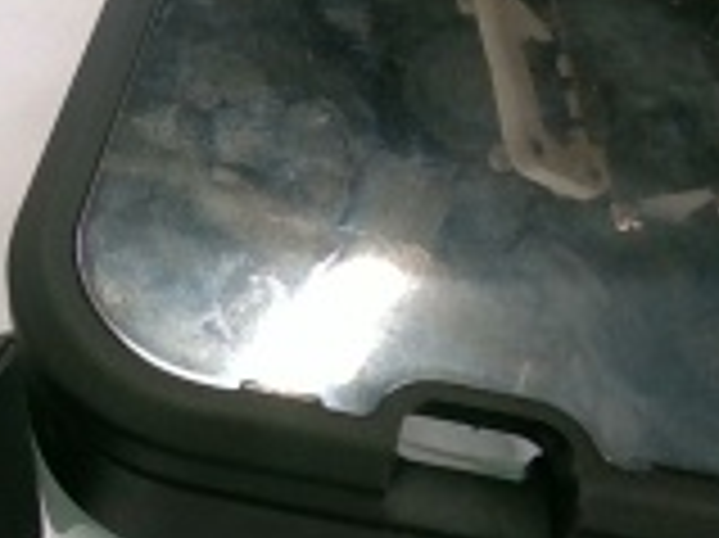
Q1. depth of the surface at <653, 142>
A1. roughly 9.3 cm

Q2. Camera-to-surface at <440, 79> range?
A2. roughly 9.3 cm

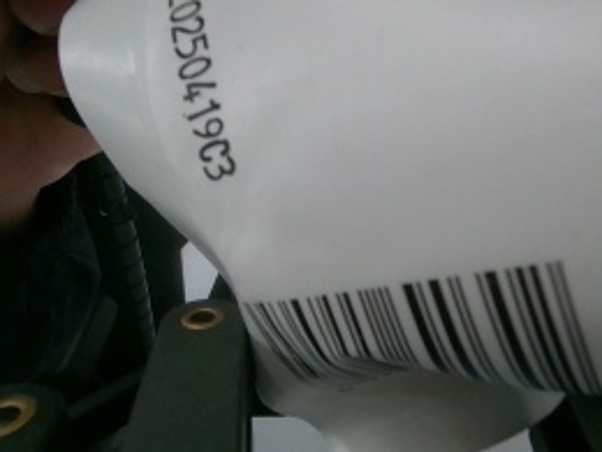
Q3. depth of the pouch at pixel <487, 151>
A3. roughly 4.7 cm

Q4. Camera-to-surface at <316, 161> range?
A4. roughly 5.5 cm

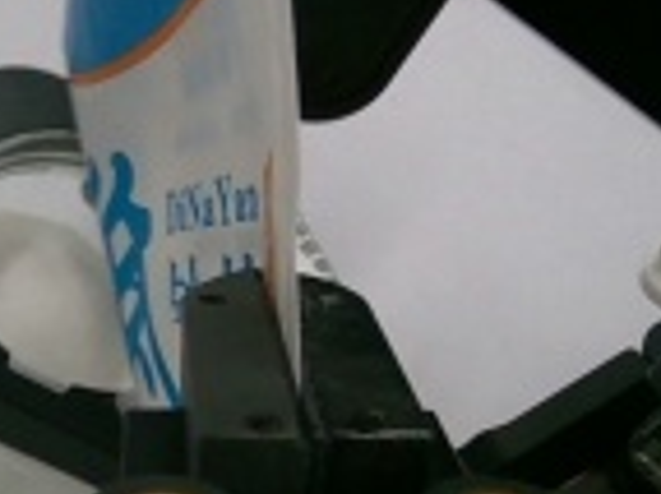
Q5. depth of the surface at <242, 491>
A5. roughly 8.1 cm

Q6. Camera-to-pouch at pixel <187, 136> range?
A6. roughly 13.0 cm

